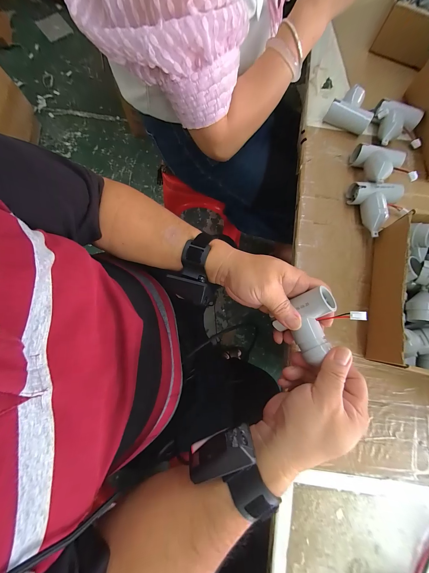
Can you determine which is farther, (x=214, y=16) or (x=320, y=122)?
(x=320, y=122)

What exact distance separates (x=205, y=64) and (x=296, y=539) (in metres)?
0.626

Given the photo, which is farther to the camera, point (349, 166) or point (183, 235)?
point (349, 166)

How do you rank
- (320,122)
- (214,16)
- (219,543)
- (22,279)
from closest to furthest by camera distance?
(22,279)
(219,543)
(214,16)
(320,122)

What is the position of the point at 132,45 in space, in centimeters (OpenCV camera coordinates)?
(-10.2, -29.7, 26.2)

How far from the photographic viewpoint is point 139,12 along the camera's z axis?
261 mm

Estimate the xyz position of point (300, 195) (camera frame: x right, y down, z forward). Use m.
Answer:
(0.152, -0.160, 0.374)

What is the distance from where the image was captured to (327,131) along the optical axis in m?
0.407

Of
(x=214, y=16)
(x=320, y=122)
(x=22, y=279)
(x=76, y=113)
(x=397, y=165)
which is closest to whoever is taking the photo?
(x=22, y=279)

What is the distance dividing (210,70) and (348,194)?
284 millimetres

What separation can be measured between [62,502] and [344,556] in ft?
1.122

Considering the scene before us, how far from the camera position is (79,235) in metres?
0.272

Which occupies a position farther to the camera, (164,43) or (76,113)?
(76,113)

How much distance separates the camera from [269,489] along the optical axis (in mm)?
195

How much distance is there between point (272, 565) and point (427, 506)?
8.47 inches

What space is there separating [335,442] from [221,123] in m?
0.437

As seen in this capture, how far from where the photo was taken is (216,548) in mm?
193

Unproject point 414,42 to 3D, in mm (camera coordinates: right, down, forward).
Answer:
(388, -471, 412)

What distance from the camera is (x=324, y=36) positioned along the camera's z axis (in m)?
0.444

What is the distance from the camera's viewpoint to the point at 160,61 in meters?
0.266

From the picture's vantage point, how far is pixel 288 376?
0.831ft

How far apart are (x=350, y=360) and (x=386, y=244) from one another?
0.204 meters

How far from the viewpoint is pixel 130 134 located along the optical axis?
1255 mm
